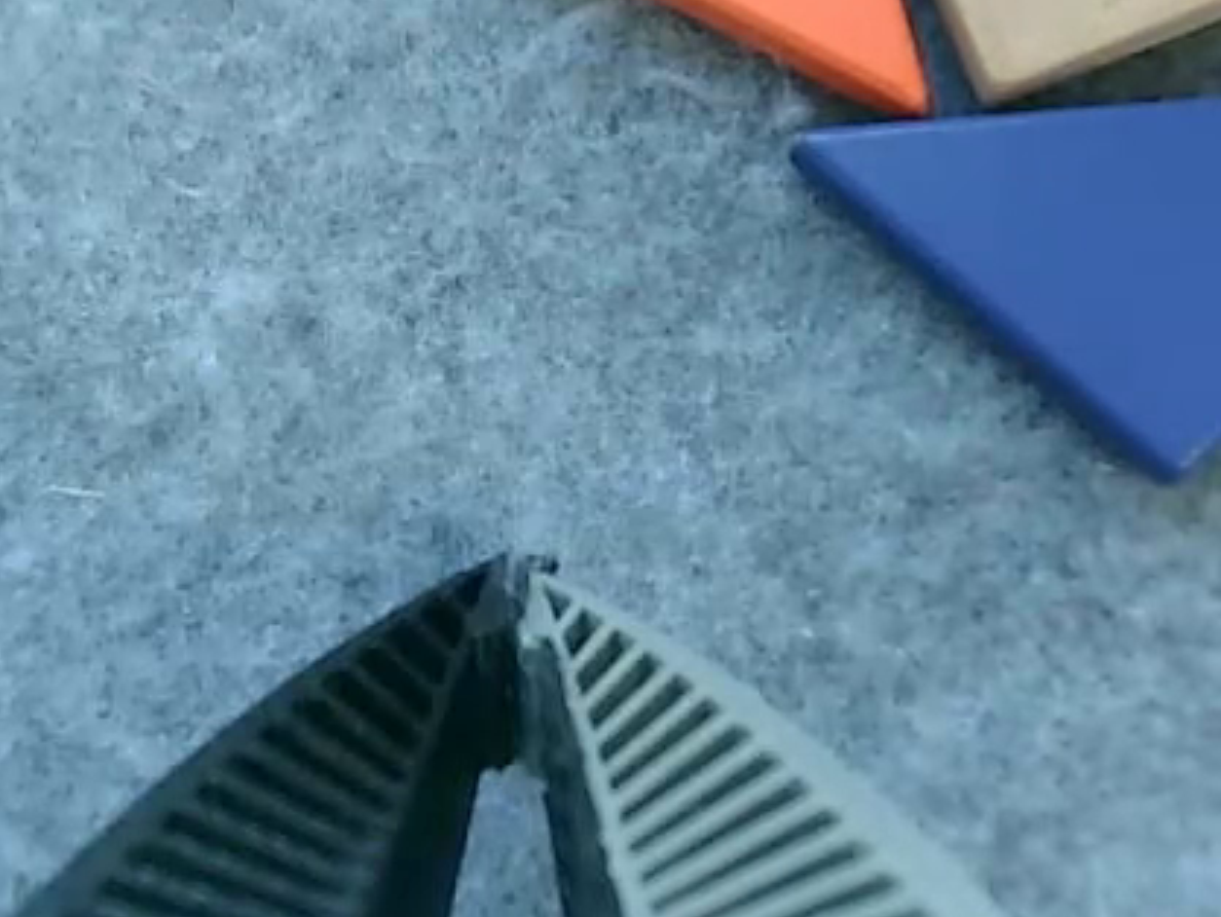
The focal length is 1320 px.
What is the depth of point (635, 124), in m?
0.14
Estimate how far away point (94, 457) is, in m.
0.15
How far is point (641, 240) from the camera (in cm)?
13.7
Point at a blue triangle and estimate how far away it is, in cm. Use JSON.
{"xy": [1190, 249], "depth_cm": 12.0}
